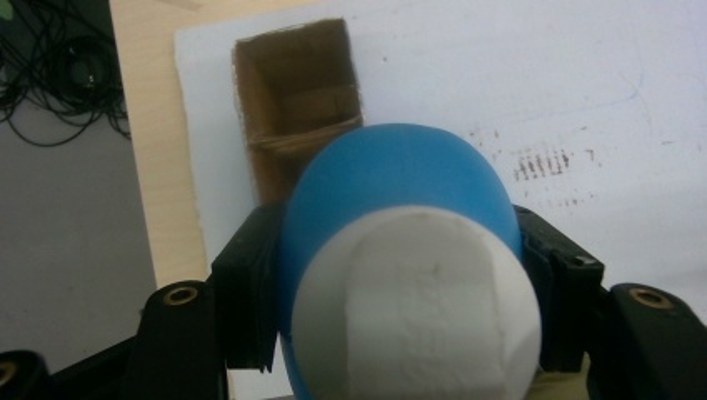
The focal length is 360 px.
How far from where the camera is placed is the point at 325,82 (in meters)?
0.450

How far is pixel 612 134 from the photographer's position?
463 millimetres

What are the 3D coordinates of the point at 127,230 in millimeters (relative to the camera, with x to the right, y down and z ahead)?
(-747, 100, 1186)

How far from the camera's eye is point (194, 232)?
0.499 metres

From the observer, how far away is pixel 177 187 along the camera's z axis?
50.1 cm

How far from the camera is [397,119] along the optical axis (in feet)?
1.550

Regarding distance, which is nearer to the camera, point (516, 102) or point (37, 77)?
point (516, 102)

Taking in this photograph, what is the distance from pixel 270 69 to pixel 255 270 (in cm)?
35.5

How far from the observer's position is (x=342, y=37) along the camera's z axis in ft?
1.074

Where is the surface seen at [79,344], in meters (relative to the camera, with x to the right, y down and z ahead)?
(-0.910, 0.476, 1.188)

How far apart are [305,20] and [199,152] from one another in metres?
0.228

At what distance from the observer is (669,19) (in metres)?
0.463

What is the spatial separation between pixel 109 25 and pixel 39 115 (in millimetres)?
396

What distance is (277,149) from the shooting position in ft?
1.181

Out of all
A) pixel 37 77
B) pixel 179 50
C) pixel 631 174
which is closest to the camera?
pixel 631 174

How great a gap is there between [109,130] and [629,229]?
1400mm

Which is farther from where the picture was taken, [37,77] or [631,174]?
[37,77]
